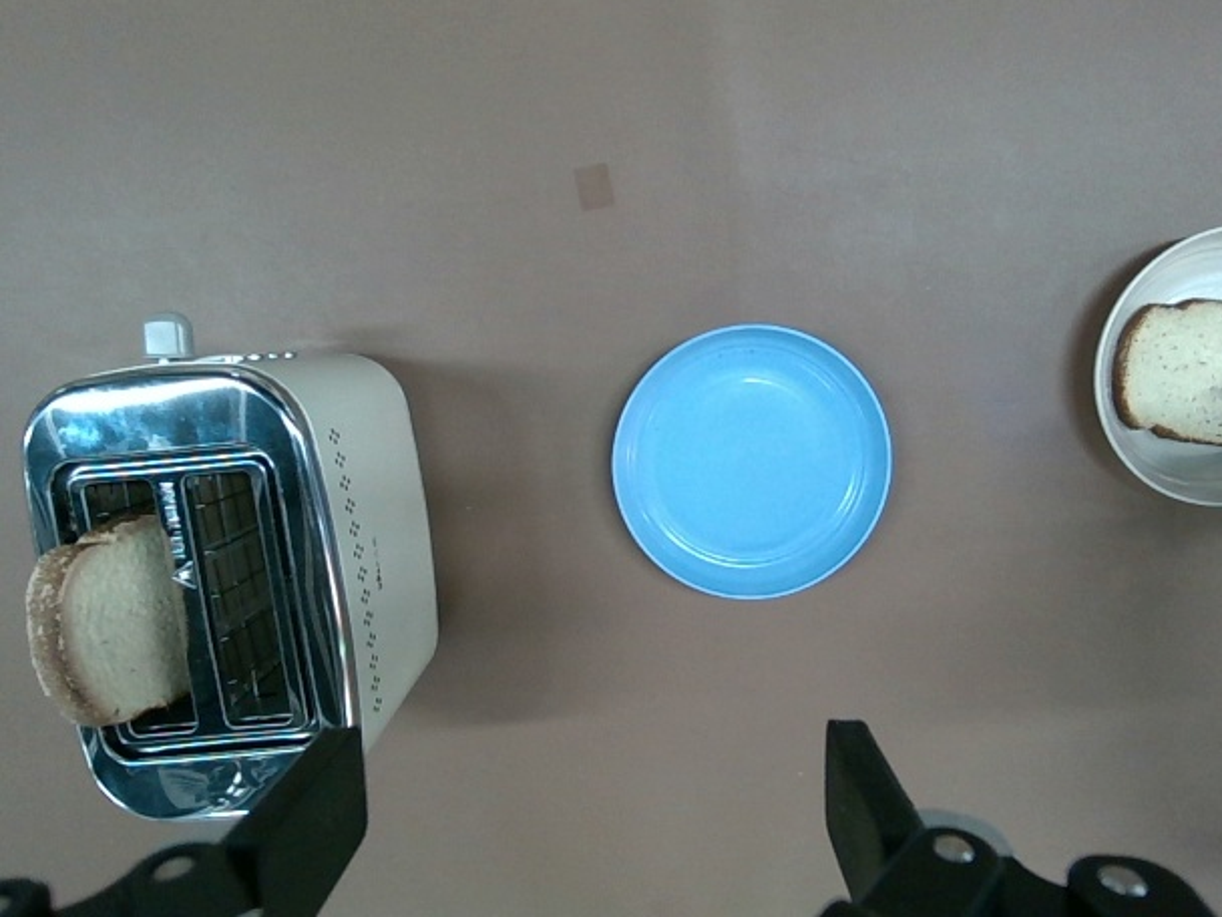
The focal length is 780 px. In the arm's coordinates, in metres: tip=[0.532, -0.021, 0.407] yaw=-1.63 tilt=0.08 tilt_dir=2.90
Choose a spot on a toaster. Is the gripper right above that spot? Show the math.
Toaster: pixel (362, 535)
Going straight down, the gripper lands at: (643, 437)
Offset right in the image ~ -0.159 m
Offset up in the image ~ -0.033 m
Image right, in the arm's axes = (cos(yaw), sin(yaw)) = (cos(-1.63), sin(-1.63)) = (-0.059, -0.998)
Image up, in the arm's axes = (-sin(yaw), cos(yaw)) = (0.998, -0.059)
Move = offset right * image right + offset up * image up = -0.159 * (-0.059, -0.998) + (-0.033) * (0.998, -0.059) = (-0.024, 0.161) m
Goal = tip + move = (0.532, -0.021) + (-0.024, 0.161) = (0.508, 0.140) m
Length of the move = sqrt((-0.024)**2 + 0.161**2) = 0.163 m
Lined up (within 0.02 m)? 0.163 >= 0.02, so no
